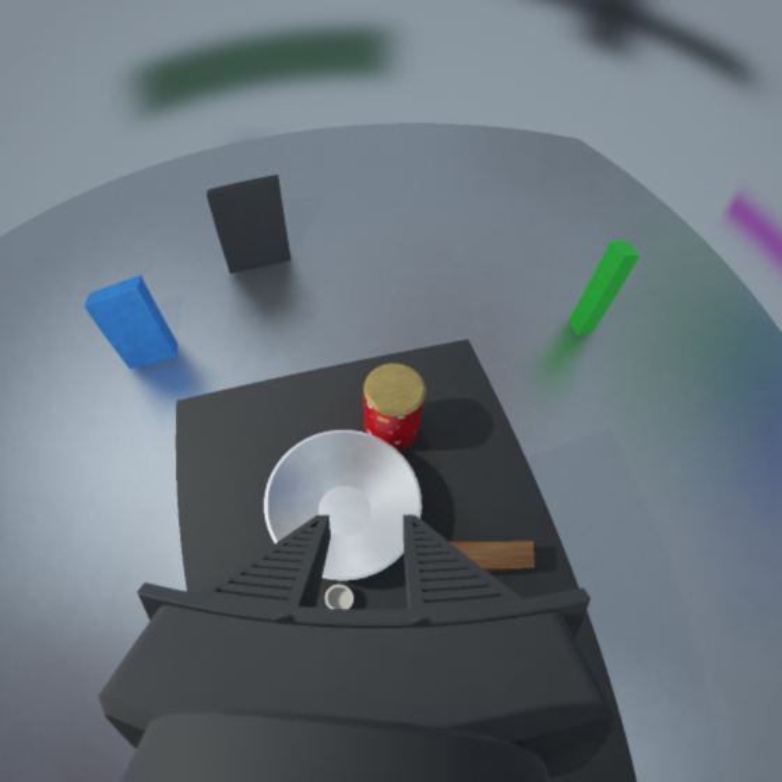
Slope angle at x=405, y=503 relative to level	41 degrees
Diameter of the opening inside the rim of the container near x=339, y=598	0.028 m
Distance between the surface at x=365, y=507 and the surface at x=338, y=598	0.123 m
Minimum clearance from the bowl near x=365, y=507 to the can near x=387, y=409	0.005 m
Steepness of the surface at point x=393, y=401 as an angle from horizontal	0 degrees
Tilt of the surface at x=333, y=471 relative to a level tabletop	40 degrees
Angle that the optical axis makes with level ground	57 degrees
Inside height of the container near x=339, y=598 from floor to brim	0.016 m
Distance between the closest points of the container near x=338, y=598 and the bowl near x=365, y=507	0.027 m
